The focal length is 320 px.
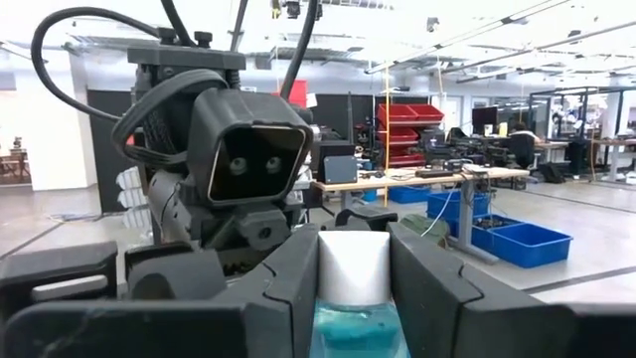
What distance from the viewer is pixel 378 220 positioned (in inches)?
7.19

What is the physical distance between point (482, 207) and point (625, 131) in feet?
13.316

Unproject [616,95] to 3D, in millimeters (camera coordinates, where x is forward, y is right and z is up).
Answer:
(5219, 4895, 1388)

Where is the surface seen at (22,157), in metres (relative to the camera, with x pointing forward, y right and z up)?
(4.450, -4.177, 0.318)

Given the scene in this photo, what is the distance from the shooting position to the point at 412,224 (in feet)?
10.004

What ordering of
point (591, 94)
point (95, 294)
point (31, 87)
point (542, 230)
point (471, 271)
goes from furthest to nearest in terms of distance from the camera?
point (591, 94), point (31, 87), point (542, 230), point (95, 294), point (471, 271)

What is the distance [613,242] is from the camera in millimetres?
3008

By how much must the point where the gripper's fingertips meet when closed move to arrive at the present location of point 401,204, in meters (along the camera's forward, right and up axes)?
(3.913, 1.025, -0.284)

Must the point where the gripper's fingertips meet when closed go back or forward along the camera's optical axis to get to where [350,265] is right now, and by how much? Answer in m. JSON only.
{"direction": "back", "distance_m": 0.018}

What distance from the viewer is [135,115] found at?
6.67 inches

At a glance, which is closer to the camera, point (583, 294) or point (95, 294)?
point (95, 294)

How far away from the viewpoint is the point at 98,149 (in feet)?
12.570

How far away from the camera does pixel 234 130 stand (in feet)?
0.447

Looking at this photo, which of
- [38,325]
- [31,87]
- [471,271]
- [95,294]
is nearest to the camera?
[38,325]

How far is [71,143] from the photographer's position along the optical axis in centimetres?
451.5

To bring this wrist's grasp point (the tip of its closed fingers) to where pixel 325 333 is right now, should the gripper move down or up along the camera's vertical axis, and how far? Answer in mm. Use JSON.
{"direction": "down", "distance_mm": 28}

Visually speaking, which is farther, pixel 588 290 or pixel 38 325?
pixel 588 290

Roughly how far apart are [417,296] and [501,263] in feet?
9.982

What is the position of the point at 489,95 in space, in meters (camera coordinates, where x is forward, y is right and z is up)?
(5.606, 2.995, 1.485)

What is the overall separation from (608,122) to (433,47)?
3.154 meters

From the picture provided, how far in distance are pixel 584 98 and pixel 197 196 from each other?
7008 mm

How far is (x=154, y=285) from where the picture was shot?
0.351ft

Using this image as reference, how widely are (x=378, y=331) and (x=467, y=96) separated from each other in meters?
6.231

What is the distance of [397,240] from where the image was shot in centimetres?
9.0

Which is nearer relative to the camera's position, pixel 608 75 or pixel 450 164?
pixel 450 164

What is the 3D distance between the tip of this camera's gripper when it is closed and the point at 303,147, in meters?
0.064

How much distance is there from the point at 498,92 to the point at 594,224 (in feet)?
9.627
